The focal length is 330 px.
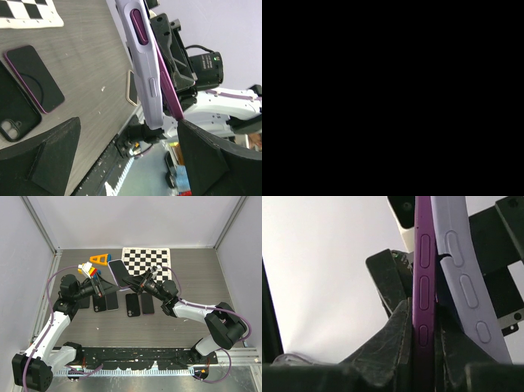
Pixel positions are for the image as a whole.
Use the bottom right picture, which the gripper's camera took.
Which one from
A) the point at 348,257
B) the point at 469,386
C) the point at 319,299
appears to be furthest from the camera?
the point at 319,299

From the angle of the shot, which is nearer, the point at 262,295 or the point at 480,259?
the point at 480,259

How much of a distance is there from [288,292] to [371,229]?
0.320 metres

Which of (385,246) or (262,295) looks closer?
(385,246)

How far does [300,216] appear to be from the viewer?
803 mm

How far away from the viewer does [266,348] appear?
2.293m

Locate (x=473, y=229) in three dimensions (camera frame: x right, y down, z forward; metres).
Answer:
(0.066, -0.052, 0.256)

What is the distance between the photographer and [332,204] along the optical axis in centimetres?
76.1

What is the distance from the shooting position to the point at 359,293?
0.842 metres

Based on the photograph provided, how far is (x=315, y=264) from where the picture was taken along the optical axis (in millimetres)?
849

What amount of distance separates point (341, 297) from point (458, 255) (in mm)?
776

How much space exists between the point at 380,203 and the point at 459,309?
648 millimetres

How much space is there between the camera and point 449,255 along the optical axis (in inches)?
4.32

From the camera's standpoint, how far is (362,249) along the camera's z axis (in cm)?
78.5

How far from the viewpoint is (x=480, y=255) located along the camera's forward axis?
0.253 metres

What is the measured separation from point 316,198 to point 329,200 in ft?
0.107

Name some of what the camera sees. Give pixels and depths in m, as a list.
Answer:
- phone (423,279): 0.110 m

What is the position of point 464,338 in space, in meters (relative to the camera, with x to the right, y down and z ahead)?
(0.022, 0.014, 0.100)
